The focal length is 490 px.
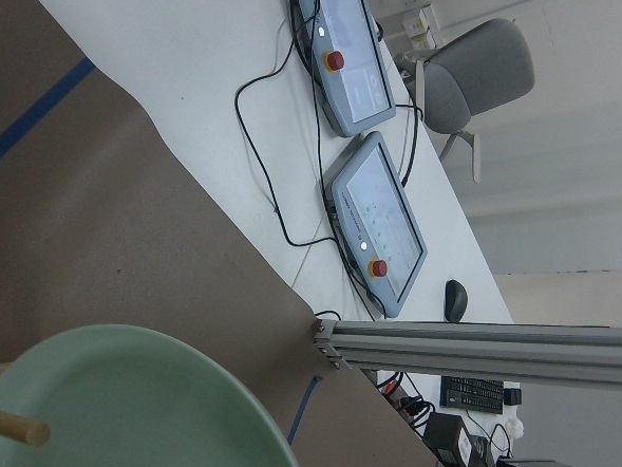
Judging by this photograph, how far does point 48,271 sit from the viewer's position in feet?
1.12

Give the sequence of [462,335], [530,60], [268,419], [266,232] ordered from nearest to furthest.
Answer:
[268,419], [462,335], [266,232], [530,60]

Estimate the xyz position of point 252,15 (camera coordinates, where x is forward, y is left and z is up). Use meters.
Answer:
(0.708, 0.083, 0.313)

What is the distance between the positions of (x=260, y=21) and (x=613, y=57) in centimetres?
206.8

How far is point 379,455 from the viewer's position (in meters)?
0.68

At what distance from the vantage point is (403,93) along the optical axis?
43.33 inches

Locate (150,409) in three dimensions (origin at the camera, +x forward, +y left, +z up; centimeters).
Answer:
(21.3, 7.0, -7.7)

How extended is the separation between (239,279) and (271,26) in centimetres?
43.7

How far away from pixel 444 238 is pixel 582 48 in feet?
5.09

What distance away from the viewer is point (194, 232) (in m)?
0.45

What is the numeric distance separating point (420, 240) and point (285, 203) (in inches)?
15.76

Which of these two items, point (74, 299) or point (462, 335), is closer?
point (74, 299)

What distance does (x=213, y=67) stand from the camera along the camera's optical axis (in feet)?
2.09

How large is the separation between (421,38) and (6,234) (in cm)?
227.4

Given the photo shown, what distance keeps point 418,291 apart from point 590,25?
1.75 metres

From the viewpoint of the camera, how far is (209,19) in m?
0.64

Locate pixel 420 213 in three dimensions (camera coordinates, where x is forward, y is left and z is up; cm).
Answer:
(110.9, -24.8, 4.4)

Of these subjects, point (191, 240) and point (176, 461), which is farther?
point (191, 240)

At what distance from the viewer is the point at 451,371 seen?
0.51m

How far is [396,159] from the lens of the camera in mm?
1035

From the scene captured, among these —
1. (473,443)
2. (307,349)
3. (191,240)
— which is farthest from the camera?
(473,443)

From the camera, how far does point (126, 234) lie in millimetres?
393

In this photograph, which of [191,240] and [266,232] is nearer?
[191,240]
